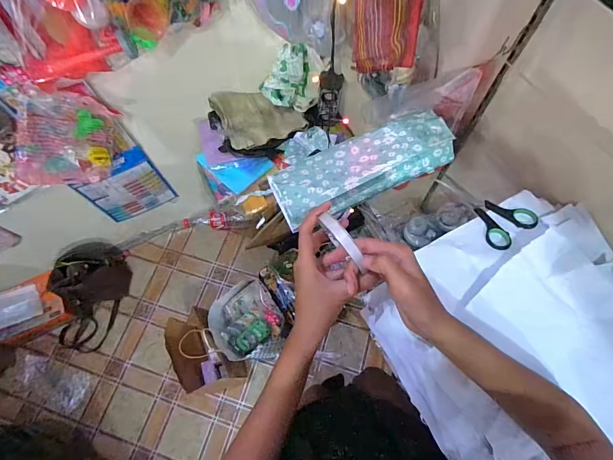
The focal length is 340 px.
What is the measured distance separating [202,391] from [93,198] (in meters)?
0.789

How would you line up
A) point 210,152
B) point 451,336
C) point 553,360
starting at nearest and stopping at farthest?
point 451,336 → point 553,360 → point 210,152

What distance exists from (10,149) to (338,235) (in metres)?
0.926

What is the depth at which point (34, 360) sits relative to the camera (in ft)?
4.398

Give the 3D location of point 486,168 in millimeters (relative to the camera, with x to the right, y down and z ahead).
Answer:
(335, -115, 643)

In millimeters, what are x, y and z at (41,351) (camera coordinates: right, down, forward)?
(-1036, 474, 1344)

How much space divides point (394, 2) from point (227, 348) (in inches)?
39.46

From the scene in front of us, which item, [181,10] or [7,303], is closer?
[181,10]

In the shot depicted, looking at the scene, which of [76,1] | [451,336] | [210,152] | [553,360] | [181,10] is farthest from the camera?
[210,152]

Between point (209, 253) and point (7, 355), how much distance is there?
32.51 inches

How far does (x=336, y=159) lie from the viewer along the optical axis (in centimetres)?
53.0

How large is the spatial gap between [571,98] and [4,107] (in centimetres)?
107.2

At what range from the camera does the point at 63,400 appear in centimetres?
128.5

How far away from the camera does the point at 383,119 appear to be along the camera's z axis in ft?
2.229

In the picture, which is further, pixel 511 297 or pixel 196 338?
pixel 196 338

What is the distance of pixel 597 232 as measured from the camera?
48.0cm

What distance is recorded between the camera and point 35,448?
3.724 feet

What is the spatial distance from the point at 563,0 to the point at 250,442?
60.6 cm

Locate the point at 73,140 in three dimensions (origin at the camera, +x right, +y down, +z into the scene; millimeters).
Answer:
(-593, -228, 874)

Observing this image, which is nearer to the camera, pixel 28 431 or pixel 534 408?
pixel 534 408

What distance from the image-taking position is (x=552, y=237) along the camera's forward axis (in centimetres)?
46.8

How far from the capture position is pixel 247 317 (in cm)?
112.8

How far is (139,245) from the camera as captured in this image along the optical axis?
149.3 centimetres
